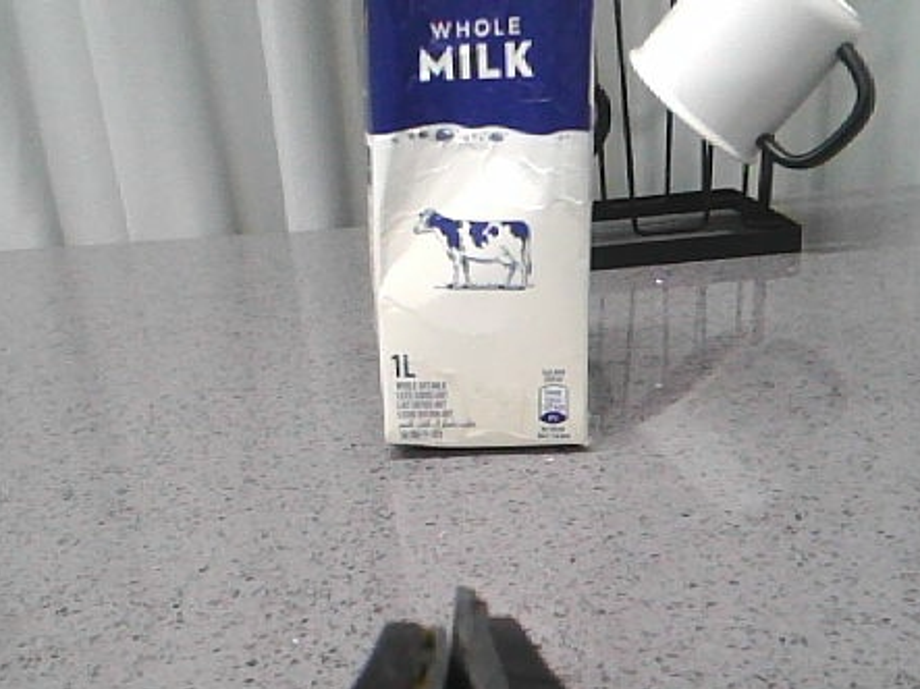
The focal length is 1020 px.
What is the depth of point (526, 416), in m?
0.358
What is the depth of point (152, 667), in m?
0.264
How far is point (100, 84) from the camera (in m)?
0.713
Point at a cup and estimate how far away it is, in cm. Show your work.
Pixel: (729, 63)
Endpoints: (646, 84), (873, 84)
Size in pixels = 873 - 646 = 227 px
True size: about 11.4 cm
Distance from the camera = focal length * true size / size in pixels = 1020 * 11.4 / 227 = 51.2 cm
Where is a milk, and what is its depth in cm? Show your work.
Pixel: (480, 144)
Endpoints: (370, 223), (588, 223)
Size in pixels = 588 - 370 = 218 px
True size: about 7.1 cm
Distance from the camera = focal length * true size / size in pixels = 1020 * 7.1 / 218 = 33.2 cm
